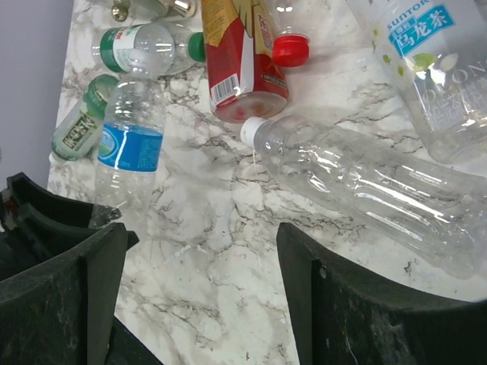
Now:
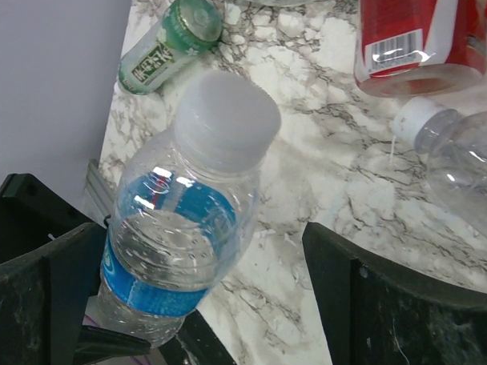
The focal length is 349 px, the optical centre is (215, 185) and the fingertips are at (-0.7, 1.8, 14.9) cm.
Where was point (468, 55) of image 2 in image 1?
[267, 85]
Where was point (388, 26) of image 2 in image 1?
[220, 74]
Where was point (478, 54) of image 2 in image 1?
[276, 85]
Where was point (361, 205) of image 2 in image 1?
[243, 205]
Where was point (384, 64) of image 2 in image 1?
[222, 97]
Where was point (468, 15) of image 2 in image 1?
[261, 63]
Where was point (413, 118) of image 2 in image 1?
[250, 129]
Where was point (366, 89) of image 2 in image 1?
[223, 118]
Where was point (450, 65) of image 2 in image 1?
[259, 92]
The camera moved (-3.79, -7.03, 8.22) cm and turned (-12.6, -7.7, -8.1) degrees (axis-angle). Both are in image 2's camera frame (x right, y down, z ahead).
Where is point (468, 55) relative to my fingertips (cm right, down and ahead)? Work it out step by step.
Same point in image 1: (267, 85)
Lens distortion: small
Corrected for the turn = (267, 85) rotated by (12.6, 7.7, 8.1) degrees = (345, 3)
Disparity in x = 345 - 468 = -123 px
Pixels from centre = 345 - 215 = 130 px
Depth = (focal length * move right - pixels from centre * move ahead) / disparity = (349 * (-3.79) - 130 * 8.22) / (-123) = (-1322.71 - 1068.6) / (-123) = -2391.31 / (-123) = 19.4 cm
Right of the camera ≈ 14.3 cm
Down from the camera ≈ -7.4 cm
From the fingertips = (right, down, depth) - fingertips = (14.3, -7.4, 19.4) - (-0.7, 1.8, 14.9) = (15.0, -9.2, 4.5) cm
Between the fingers? no
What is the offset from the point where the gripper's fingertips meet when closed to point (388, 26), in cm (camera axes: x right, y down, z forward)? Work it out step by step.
Same point in image 1: (220, 74)
Lens distortion: small
Corrected for the turn = (220, 74) rotated by (12.6, 7.7, 8.1) degrees = (294, -15)
Disparity in x = 294 - 388 = -94 px
Pixels from centre = 294 - 215 = 79 px
Depth = (focal length * move right - pixels from centre * move ahead) / disparity = (349 * (-3.79) - 79 * 8.22) / (-94) = (-1322.71 - 649.38) / (-94) = -1972.09 / (-94) = 21.0 cm
Right of the camera ≈ 10.6 cm
Down from the camera ≈ -9.8 cm
From the fingertips = (right, down, depth) - fingertips = (10.6, -9.8, 21.0) - (-0.7, 1.8, 14.9) = (11.3, -11.6, 6.1) cm
Between the fingers? no
